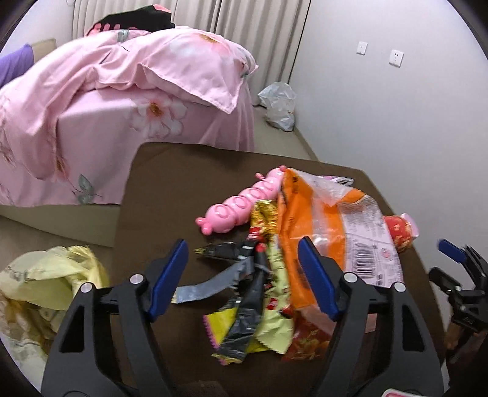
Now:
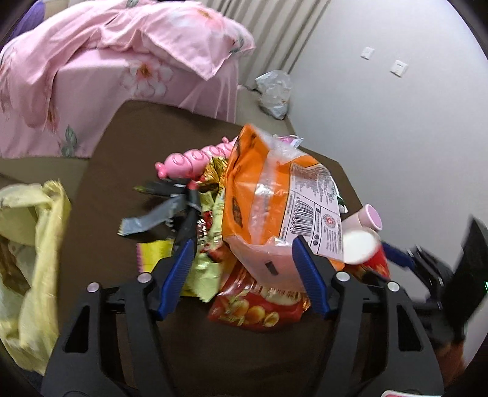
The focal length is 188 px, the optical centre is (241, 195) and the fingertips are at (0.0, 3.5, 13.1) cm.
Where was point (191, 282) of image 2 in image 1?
[265, 339]
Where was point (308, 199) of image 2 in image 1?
[364, 237]
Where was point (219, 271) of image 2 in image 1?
[292, 324]
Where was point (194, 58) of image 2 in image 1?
[209, 90]
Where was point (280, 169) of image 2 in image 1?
[328, 211]
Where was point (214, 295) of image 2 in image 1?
[289, 346]
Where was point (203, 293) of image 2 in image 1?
[279, 346]
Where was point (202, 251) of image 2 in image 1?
[269, 306]
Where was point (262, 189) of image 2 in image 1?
[319, 239]
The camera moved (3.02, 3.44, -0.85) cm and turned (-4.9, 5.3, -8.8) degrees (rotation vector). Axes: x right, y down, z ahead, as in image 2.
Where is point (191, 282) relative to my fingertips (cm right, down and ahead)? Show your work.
Match in image 1: (265, 339)
Lens distortion: too large to triangulate
Estimated depth ≈ 12.7 cm
Right of the camera ≈ -3.8 cm
Down from the camera ≈ 6.6 cm
Offset = (right, down, depth) − fingertips = (-3.8, 6.6, 12.7) − (0.0, 3.5, 13.1) = (-3.8, 3.1, -0.4) cm
Between the fingers? no
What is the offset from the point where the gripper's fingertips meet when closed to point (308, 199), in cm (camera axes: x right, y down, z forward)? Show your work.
Match in image 1: (364, 237)
Lens distortion: too large to triangulate
Estimated depth ≈ 16.7 cm
Right of the camera ≈ 6.2 cm
Down from the camera ≈ 0.4 cm
Offset = (right, down, depth) − fingertips = (6.2, 0.4, 16.7) − (0.0, 3.5, 13.1) = (6.2, -3.1, 3.6) cm
Between the fingers? no
